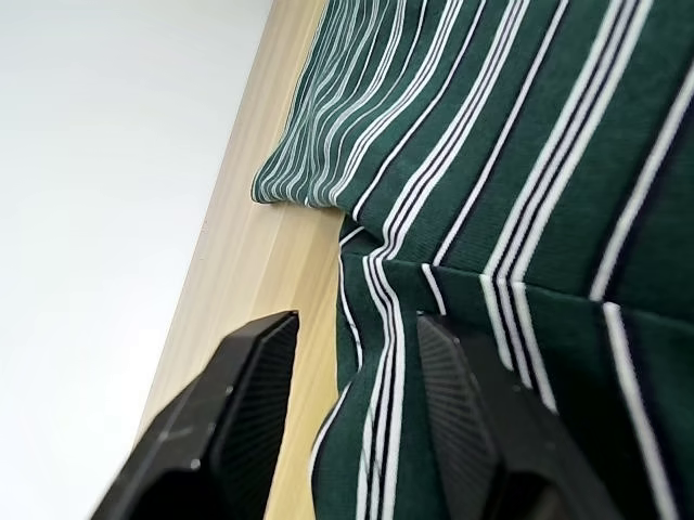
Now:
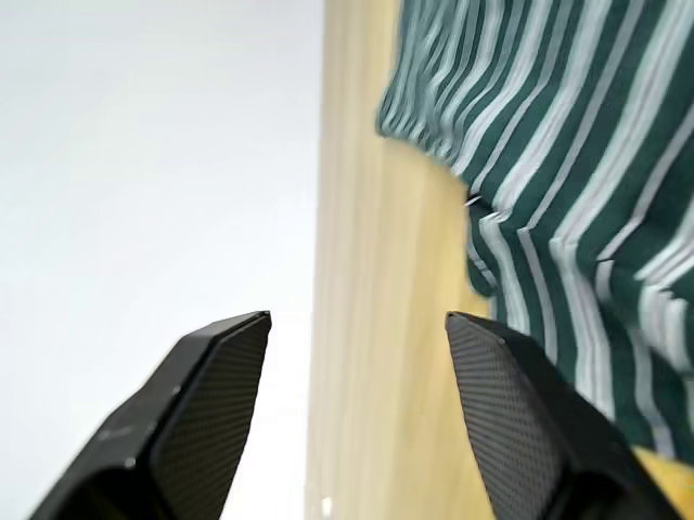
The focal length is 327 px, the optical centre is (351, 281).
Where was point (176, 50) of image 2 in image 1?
[33, 20]
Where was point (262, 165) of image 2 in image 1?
[111, 170]
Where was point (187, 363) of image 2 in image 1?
on the gripper
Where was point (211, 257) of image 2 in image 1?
[6, 263]
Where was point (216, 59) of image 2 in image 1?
[81, 44]
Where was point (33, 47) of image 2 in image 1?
out of view
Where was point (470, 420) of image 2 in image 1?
on the gripper
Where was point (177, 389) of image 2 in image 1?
on the gripper
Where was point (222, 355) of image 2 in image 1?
on the gripper
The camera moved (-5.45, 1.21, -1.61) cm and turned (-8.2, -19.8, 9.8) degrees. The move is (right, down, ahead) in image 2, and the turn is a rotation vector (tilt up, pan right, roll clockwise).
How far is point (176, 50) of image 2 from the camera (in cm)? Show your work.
In image 1: (33, 20)
Lens distortion: too large to triangulate
Estimated depth ≈ 55.7 cm
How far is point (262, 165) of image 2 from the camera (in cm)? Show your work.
In image 1: (111, 170)
Lens distortion: small
With the camera's turn undone = (111, 170) rotated by (8.2, 19.8, -9.8) degrees = (231, 169)
Parallax in x = 231 − 262 = -31 px
Pixels from centre = 231 − 351 = -120 px
Depth = (focal length × move right − pixels from centre × move ahead) / parallax = (327 × (-5.45) − (-120) × (-1.61)) / (-31) = (-1782.15 − 193.2) / (-31) = -1975.35 / (-31) = 63.7 cm
